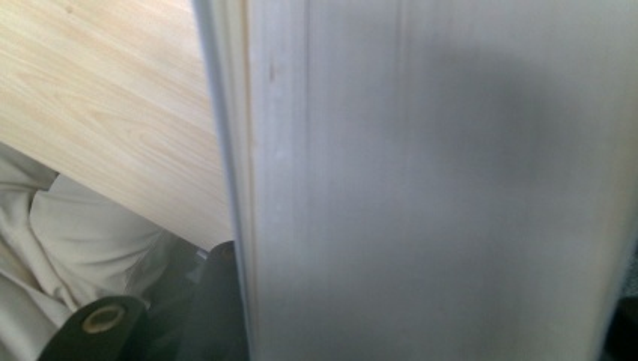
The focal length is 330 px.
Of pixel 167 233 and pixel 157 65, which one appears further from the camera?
pixel 167 233

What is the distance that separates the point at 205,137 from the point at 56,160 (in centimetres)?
16.0

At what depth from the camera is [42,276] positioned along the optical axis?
397 mm

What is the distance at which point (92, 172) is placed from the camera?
12.99 inches

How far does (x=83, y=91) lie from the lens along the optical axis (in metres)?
0.32

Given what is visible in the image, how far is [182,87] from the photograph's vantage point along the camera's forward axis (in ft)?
1.02

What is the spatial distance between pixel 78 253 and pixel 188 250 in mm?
126

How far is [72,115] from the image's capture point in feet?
1.06

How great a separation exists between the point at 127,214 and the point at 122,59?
0.19 meters

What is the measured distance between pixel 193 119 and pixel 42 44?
0.540 ft

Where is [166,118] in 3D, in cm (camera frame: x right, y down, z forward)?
(-14.8, -6.0, 31.6)

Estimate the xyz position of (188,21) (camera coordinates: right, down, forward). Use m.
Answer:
(-0.121, -0.147, 0.302)

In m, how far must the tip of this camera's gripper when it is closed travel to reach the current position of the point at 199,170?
0.24

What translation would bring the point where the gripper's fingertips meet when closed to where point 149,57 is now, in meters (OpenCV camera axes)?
(-0.170, -0.123, 0.197)

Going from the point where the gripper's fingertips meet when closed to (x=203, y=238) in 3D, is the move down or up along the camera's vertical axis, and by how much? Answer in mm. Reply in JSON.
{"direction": "down", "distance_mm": 53}

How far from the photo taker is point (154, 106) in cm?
31.6

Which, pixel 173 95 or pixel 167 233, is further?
pixel 167 233

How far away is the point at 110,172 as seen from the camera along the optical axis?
32.9cm

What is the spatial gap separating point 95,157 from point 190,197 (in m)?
0.10

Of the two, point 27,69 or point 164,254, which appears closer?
point 27,69

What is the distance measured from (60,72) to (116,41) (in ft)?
0.22

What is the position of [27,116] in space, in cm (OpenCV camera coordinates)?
(-29.3, -6.4, 32.7)

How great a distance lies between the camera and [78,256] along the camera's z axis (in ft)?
1.30

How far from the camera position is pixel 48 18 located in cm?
31.2
